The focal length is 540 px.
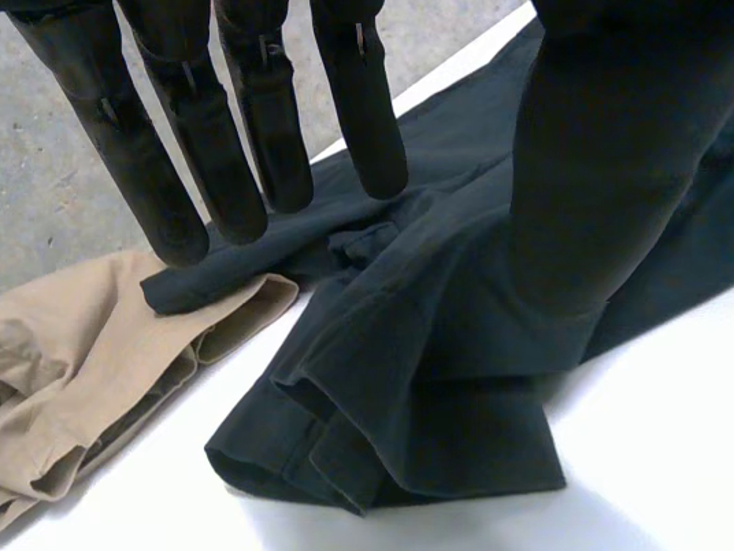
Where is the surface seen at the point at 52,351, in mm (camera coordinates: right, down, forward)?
(-222, 54, 367)

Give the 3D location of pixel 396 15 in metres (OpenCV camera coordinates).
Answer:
(0.040, -0.358, 0.746)

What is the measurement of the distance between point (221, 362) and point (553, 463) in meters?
0.221

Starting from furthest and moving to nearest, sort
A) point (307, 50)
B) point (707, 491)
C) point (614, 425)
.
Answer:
point (307, 50) → point (614, 425) → point (707, 491)

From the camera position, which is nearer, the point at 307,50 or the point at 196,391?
the point at 196,391

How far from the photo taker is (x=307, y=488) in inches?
8.16

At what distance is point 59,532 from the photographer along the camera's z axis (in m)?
0.265

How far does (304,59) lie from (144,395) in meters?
0.513

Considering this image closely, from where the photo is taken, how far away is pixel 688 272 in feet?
0.714

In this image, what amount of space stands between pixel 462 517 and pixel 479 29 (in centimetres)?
79.6

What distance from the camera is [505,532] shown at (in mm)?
174

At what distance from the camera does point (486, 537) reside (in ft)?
0.573

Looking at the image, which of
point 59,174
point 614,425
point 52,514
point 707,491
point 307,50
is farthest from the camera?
point 307,50

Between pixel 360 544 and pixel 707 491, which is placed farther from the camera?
pixel 360 544

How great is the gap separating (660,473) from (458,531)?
0.066m

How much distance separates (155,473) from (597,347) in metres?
0.222

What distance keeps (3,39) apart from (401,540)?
0.602 meters

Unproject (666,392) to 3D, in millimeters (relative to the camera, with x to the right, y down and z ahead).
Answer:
(104, 41, 190)

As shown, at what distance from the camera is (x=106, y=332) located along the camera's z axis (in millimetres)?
378

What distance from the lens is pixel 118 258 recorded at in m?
0.480

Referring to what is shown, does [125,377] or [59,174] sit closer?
[125,377]

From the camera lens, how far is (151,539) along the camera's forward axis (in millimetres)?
236

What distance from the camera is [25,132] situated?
0.542 metres
